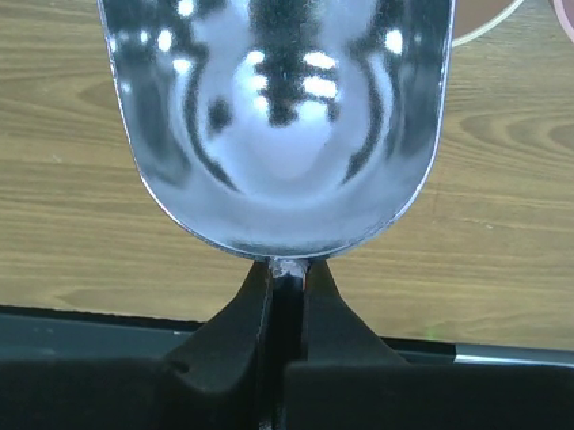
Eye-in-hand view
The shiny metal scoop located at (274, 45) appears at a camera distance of 9 cm.
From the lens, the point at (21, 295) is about 37 cm away.
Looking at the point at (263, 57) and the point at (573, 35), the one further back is the point at (573, 35).
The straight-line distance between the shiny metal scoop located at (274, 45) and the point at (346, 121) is 2 cm.
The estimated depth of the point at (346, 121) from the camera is 10 cm.
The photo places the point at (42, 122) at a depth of 26 cm.
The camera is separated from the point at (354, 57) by 9 cm.
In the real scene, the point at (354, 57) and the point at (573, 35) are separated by 10 cm, point to point.
